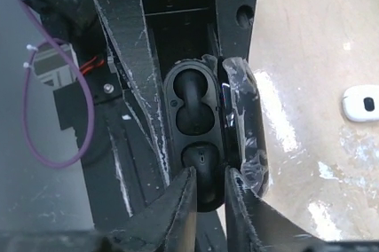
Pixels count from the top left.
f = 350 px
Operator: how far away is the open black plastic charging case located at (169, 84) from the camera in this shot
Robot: 148 mm.
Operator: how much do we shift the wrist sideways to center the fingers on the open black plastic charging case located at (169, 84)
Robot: Left 17 mm.
